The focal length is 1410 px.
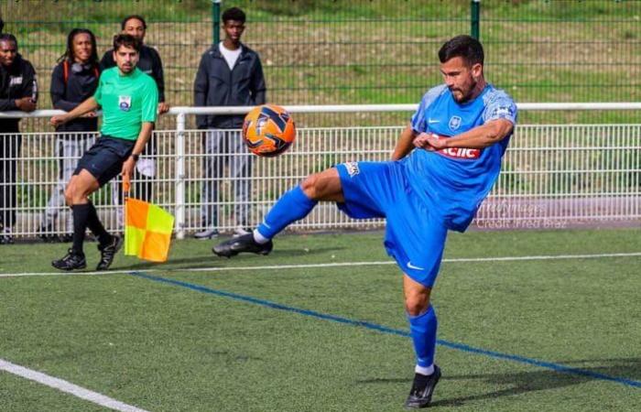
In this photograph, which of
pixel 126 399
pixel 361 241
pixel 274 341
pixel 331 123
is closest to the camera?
pixel 126 399

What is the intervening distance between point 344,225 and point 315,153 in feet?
2.78

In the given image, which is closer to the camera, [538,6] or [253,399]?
[253,399]

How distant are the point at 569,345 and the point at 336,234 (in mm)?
5599

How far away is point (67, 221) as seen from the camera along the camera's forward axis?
13.4 m

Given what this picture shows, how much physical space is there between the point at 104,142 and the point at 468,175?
495 cm

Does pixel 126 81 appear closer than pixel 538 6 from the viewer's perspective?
Yes

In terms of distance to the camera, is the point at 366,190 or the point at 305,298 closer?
the point at 366,190

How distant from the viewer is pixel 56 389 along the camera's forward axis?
731 centimetres

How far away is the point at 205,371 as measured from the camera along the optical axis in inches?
307

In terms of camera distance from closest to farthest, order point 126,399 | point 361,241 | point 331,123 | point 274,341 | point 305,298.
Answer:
point 126,399 < point 274,341 < point 305,298 < point 361,241 < point 331,123

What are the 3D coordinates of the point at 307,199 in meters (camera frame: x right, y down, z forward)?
(-0.07, -0.04, 7.45)

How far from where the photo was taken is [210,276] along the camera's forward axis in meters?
11.3

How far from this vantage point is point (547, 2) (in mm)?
17766

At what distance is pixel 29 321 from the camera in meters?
9.27

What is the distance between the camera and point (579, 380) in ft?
25.3

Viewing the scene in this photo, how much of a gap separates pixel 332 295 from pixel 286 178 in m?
3.74

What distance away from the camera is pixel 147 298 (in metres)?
10.2

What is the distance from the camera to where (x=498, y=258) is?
12.4 metres

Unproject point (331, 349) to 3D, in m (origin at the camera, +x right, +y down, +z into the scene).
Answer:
(0.07, 0.86, 8.46)

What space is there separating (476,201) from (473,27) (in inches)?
336

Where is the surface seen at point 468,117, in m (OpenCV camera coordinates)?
(0.76, -0.45, 7.25)

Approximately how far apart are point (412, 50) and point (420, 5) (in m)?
1.05
